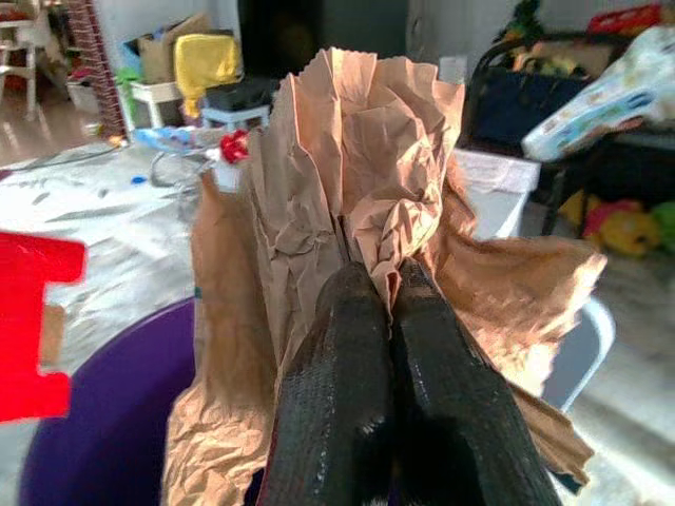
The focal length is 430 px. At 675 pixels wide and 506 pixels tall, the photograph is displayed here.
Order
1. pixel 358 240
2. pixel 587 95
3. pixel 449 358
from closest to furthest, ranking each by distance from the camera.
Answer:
pixel 449 358 < pixel 358 240 < pixel 587 95

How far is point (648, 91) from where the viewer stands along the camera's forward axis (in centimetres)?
107.7

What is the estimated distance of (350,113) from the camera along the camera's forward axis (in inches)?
4.79

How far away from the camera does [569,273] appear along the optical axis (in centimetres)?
11.3

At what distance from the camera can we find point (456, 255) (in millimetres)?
127

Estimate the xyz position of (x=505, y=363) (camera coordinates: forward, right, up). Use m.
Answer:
(0.114, 0.045, -0.030)

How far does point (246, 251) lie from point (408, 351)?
8.5 centimetres

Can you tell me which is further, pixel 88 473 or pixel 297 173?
pixel 88 473

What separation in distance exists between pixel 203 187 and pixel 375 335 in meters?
0.100

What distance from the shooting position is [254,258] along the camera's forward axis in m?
0.135

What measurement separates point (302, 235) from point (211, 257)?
0.122 ft

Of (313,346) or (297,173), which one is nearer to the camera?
(313,346)

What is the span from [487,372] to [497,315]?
59 mm

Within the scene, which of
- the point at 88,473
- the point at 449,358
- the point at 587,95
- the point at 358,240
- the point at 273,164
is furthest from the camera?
the point at 587,95

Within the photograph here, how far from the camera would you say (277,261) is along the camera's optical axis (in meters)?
0.122

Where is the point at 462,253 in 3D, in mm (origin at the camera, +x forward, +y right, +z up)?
(126, 36, -1)

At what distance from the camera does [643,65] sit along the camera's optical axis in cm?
110.1

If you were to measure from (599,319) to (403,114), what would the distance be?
0.321 m

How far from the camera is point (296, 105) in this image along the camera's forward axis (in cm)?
12.2

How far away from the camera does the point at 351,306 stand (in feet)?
0.229

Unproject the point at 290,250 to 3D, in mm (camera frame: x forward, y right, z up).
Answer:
(119, -13, 0)

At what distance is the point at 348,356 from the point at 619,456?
1.134 metres

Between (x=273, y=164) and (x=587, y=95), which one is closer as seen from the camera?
(x=273, y=164)
